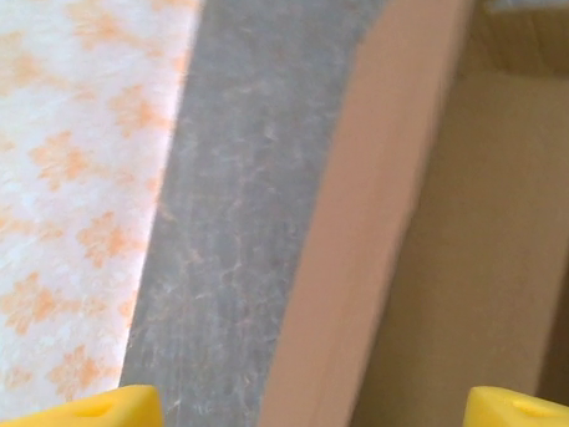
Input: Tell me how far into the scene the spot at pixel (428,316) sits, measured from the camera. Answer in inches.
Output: 11.9 in.
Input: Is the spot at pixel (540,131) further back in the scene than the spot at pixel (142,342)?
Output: No.
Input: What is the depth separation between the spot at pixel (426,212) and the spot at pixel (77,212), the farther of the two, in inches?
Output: 7.5 in.
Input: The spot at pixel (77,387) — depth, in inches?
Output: 20.4 in.
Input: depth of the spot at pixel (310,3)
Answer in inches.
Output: 17.2 in.
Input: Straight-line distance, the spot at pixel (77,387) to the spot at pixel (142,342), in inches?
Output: 3.5 in.
